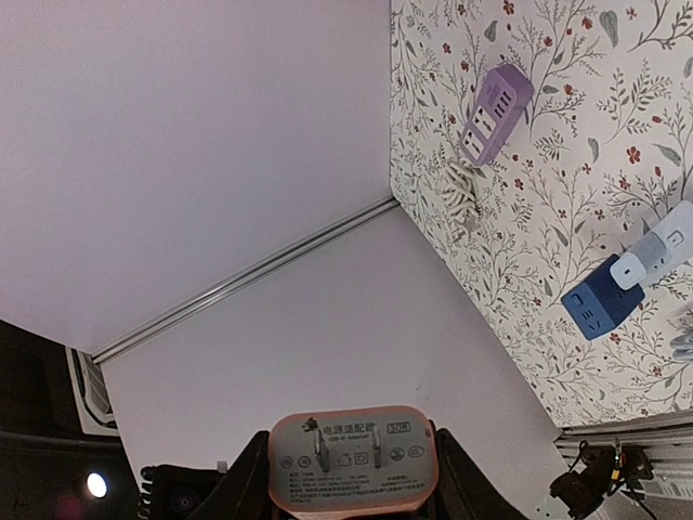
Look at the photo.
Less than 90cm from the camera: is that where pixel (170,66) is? Yes.
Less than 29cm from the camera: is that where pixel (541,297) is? No.
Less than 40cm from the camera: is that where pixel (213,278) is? No.
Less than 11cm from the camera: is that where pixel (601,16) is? No.
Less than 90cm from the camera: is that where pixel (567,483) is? Yes.
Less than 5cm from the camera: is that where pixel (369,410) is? No.
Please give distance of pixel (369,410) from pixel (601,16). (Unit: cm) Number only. 35.2
